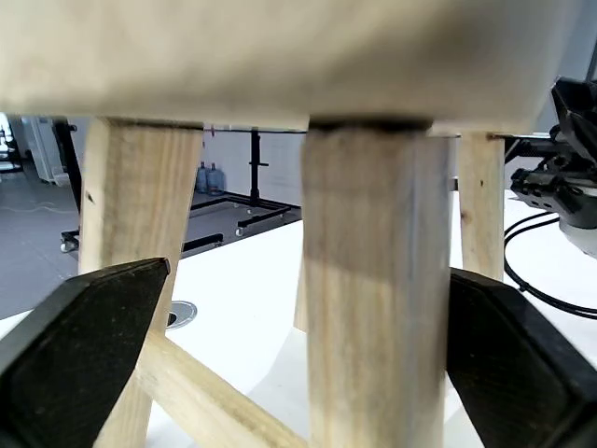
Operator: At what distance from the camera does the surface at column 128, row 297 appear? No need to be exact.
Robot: 8 cm
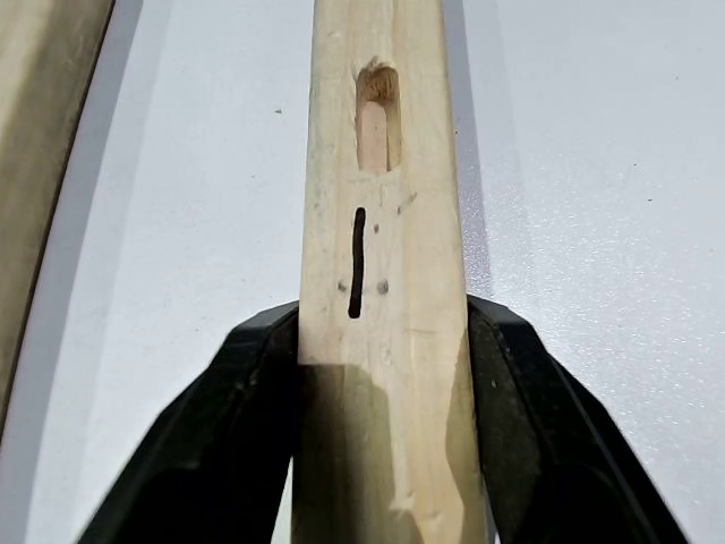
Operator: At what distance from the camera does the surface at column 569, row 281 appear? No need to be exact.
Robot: 11 cm
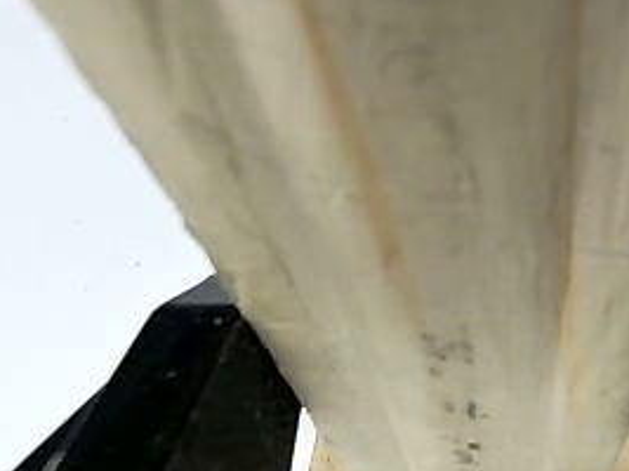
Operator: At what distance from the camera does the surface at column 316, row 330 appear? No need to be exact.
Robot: 7 cm
